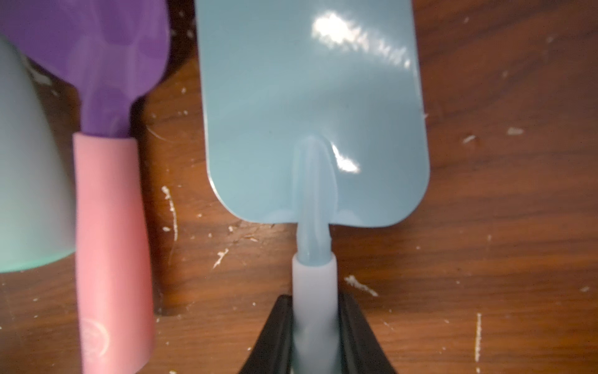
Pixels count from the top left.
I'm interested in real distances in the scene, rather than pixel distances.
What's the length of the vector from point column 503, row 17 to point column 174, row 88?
Around 118 millimeters
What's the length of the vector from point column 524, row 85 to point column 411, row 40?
Around 41 millimeters
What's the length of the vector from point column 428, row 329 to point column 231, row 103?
Around 127 millimeters
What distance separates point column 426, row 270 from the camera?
Around 92 millimeters
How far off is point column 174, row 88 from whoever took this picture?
Around 85 millimeters
